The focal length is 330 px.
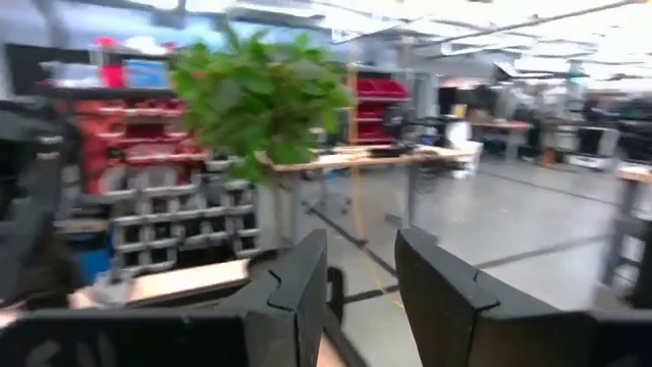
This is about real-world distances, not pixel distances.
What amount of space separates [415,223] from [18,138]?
325.2cm

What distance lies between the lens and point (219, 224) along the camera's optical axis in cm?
217.0

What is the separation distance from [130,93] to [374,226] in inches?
90.93

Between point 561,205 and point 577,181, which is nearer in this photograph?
point 561,205

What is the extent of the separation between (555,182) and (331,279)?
211.95 inches

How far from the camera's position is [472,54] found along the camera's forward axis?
5203 millimetres

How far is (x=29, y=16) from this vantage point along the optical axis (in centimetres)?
372.8

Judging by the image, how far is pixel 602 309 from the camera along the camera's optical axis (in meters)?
1.752

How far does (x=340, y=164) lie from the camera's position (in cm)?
231.7

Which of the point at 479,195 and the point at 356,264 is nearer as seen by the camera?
the point at 356,264

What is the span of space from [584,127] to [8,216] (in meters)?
6.475

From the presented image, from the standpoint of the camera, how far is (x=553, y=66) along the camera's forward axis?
5.067 m

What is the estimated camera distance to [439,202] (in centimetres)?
393.0

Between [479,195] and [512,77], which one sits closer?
[479,195]

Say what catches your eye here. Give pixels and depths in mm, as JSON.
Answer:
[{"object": "potted plant", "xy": [267, 102], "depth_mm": 367}]

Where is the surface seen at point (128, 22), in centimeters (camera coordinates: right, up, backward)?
(-246.4, 200.4, -404.1)

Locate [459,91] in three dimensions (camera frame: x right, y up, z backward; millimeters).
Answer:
(2144, 1513, -5316)

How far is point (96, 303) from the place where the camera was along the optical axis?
51.8cm
